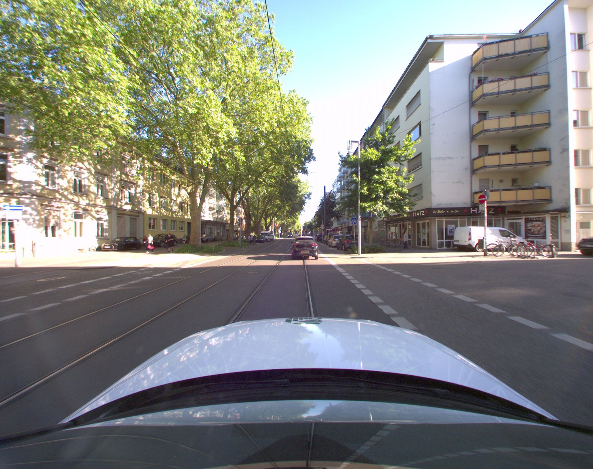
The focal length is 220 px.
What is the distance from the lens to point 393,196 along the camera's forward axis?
17.6 metres

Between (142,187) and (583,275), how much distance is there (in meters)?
38.5

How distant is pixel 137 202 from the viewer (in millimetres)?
28902

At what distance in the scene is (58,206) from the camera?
63.7ft

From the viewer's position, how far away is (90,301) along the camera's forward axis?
221 inches

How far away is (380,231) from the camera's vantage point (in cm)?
3012

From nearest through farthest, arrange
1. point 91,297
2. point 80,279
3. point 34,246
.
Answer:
1. point 91,297
2. point 80,279
3. point 34,246

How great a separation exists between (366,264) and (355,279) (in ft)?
13.3

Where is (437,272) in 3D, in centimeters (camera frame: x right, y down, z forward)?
(501, 143, 812)

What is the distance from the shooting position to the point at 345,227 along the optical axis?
178 feet

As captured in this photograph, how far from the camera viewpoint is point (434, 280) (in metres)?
6.91

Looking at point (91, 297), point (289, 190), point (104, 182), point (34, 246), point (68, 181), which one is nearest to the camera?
point (91, 297)

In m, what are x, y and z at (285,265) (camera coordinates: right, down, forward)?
(-0.74, 1.61, 11.04)

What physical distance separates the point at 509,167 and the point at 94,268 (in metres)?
28.2

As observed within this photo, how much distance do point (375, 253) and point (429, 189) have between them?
7328mm

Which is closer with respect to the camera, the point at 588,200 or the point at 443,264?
the point at 443,264

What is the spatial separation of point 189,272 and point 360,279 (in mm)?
7246

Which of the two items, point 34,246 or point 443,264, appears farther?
point 34,246

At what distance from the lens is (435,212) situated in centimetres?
1764

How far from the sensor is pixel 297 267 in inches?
417

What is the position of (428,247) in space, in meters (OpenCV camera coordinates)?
(10.78, 1.20, 18.70)

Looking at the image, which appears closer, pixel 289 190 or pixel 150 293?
pixel 150 293

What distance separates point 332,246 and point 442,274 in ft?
62.9
